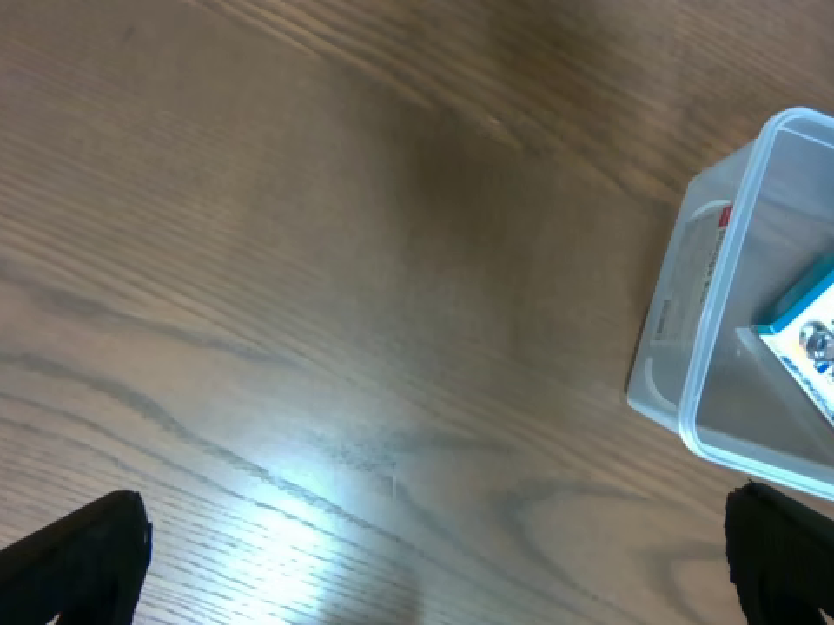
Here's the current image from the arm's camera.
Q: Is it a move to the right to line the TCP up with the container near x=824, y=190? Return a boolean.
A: true
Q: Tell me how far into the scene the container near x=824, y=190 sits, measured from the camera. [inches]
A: 14.5
